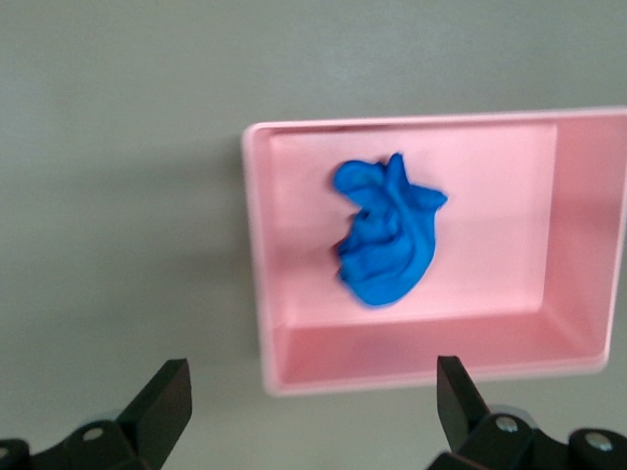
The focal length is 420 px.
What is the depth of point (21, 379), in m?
0.463
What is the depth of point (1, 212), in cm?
41.7
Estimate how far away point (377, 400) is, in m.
0.502
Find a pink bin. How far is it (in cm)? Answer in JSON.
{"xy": [515, 294], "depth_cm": 47.8}
